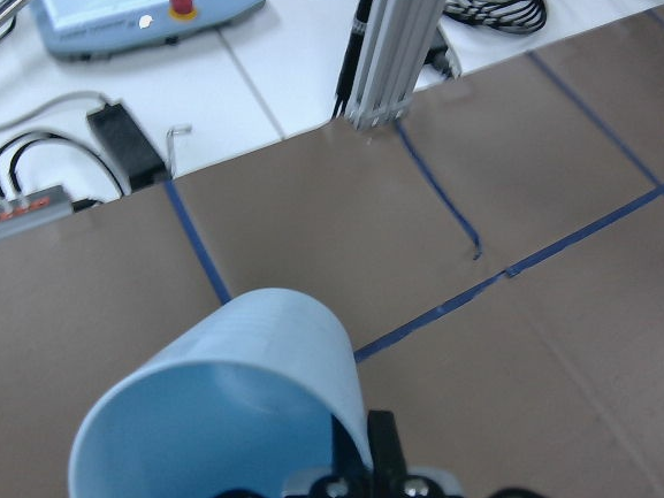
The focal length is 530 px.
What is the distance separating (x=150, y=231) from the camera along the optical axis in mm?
513

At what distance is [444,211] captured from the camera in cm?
57.9

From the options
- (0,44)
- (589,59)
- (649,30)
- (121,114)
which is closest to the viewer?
(121,114)

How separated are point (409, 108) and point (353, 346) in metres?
0.322

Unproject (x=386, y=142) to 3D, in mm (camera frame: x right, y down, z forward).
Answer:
(63, -124, 620)

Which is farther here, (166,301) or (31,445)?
(166,301)

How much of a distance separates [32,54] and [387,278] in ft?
1.897

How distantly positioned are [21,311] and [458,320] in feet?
1.276

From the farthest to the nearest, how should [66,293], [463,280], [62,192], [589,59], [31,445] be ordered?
1. [589,59]
2. [62,192]
3. [463,280]
4. [66,293]
5. [31,445]

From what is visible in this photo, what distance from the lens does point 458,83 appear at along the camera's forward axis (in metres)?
0.700

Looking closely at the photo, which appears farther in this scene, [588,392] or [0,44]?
[0,44]

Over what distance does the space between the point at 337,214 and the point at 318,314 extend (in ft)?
1.200

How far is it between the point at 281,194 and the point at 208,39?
1.223ft

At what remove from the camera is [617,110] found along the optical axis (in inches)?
28.29

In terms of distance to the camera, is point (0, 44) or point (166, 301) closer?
point (166, 301)

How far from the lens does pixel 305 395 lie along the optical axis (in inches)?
8.18

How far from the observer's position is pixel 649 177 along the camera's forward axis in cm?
65.6

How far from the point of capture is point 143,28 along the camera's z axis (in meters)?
0.740

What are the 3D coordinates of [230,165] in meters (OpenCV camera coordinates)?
(-0.108, -0.090, 0.570)

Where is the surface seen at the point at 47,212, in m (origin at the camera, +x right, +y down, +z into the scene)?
(-0.298, -0.039, 0.557)

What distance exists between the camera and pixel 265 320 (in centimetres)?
16.8

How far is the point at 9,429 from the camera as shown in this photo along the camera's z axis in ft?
1.312

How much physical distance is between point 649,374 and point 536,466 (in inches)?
6.21
